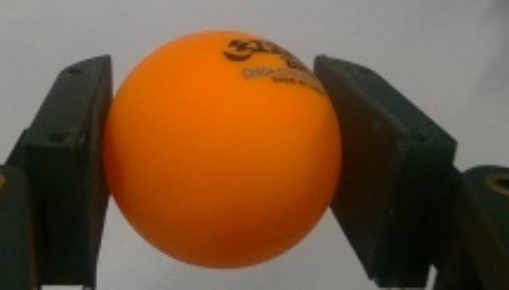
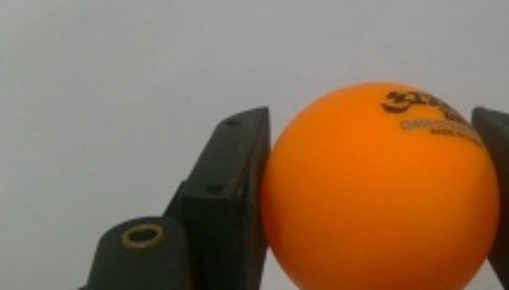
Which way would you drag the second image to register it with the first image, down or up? Up
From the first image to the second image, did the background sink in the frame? Yes
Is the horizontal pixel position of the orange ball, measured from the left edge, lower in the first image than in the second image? Yes
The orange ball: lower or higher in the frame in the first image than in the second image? Higher
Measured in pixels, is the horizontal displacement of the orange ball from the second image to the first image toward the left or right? Left
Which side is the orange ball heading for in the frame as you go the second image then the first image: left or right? Left
